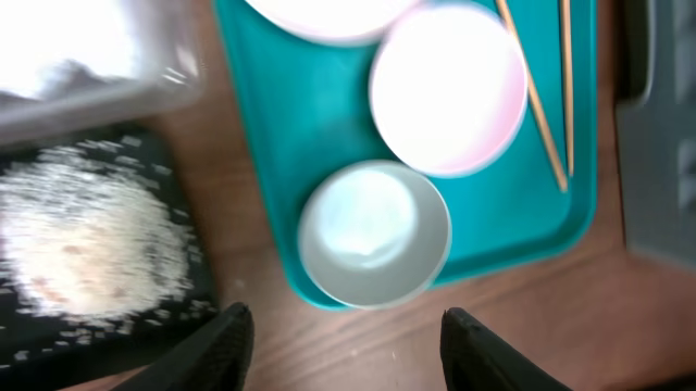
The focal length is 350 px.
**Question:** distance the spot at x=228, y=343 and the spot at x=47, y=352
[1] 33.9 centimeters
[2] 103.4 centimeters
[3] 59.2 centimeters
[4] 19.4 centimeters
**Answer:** 1

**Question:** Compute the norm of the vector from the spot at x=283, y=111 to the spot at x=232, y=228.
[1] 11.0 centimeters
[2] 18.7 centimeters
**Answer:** 1

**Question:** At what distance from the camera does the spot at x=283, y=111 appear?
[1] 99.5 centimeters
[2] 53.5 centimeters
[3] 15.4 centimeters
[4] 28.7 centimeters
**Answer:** 4

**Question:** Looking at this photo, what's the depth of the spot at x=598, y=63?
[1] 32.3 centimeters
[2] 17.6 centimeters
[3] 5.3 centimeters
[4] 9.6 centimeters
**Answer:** 1

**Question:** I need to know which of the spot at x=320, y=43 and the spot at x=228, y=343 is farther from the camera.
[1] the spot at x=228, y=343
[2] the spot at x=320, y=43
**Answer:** 2

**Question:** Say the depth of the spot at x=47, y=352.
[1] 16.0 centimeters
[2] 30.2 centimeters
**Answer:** 2

